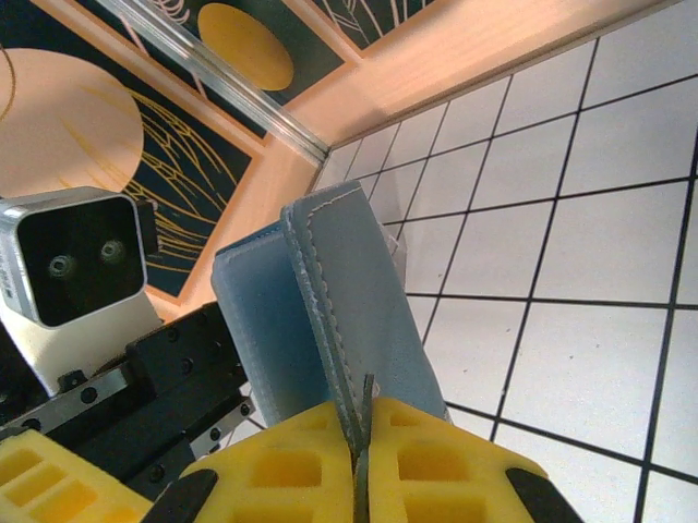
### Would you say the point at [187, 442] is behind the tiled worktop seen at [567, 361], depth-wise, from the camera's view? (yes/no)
no

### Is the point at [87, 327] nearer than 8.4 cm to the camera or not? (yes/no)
no

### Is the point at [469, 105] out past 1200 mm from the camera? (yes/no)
no

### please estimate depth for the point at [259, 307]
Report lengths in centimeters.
10.4 cm

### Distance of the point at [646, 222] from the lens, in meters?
0.312 m

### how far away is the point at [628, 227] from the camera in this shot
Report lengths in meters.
0.321 m

